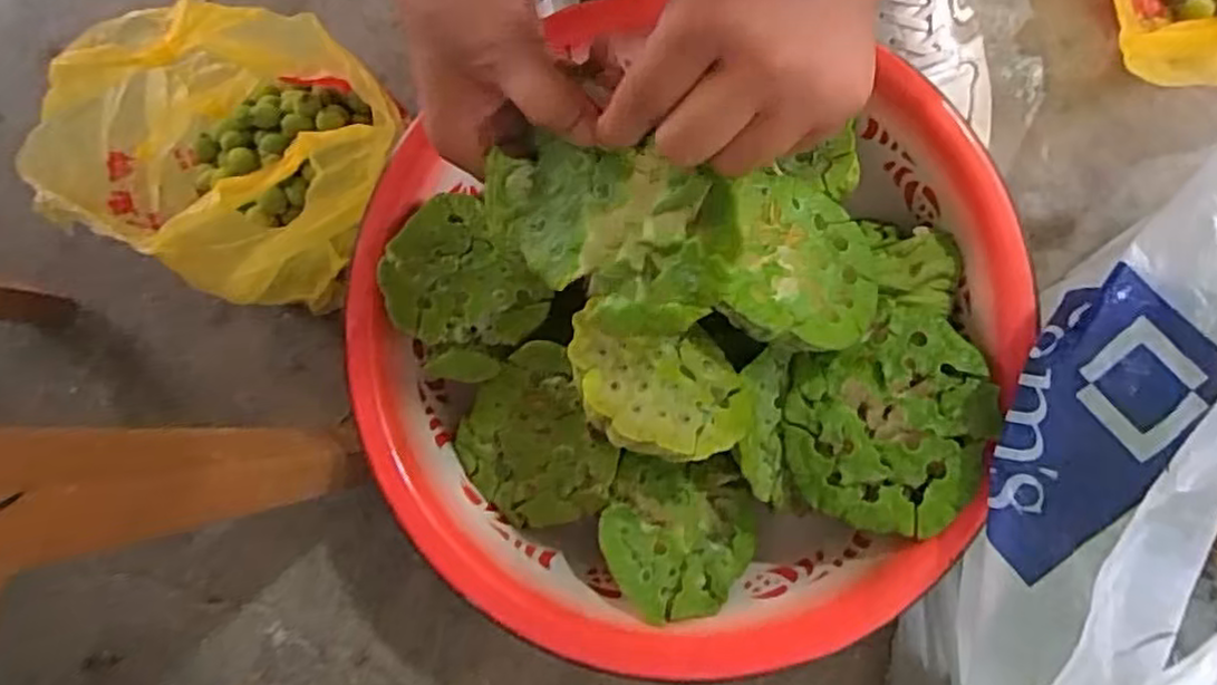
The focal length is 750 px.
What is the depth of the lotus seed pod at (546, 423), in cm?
40.5
